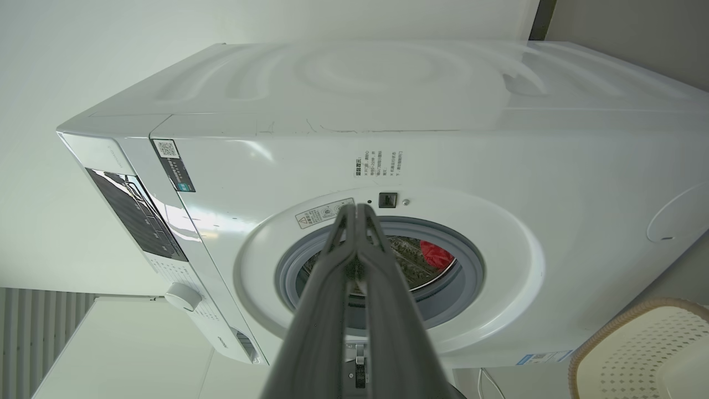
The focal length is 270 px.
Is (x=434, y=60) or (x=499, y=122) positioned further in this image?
(x=434, y=60)

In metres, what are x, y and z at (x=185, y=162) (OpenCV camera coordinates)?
(-0.174, -0.035, 0.285)

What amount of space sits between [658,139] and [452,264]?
368 mm

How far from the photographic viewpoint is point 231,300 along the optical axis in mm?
458

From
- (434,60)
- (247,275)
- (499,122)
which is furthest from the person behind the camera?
(434,60)

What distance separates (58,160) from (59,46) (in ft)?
1.332

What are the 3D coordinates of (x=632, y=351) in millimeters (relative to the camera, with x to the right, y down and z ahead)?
(445, 248, 406)

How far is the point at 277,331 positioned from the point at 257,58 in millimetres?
531

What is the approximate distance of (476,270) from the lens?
0.425m

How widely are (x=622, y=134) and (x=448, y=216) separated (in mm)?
193

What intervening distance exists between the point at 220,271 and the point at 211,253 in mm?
40

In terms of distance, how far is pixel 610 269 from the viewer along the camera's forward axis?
1.307 feet

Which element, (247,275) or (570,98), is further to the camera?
(247,275)

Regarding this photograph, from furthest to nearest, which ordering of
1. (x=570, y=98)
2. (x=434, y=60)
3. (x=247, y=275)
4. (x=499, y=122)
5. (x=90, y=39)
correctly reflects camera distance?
(x=90, y=39), (x=434, y=60), (x=247, y=275), (x=570, y=98), (x=499, y=122)

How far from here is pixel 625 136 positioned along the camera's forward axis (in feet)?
0.862

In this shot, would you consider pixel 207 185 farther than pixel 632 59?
No

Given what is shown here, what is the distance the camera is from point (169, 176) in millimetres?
298

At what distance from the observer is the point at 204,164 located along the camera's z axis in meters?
0.285

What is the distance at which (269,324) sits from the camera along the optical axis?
52.9 centimetres

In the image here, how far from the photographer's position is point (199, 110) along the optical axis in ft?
1.018

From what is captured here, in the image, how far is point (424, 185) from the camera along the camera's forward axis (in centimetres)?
29.7

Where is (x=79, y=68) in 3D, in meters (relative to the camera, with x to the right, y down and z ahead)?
(-0.812, -0.379, 0.776)

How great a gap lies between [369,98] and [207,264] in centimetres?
32.3
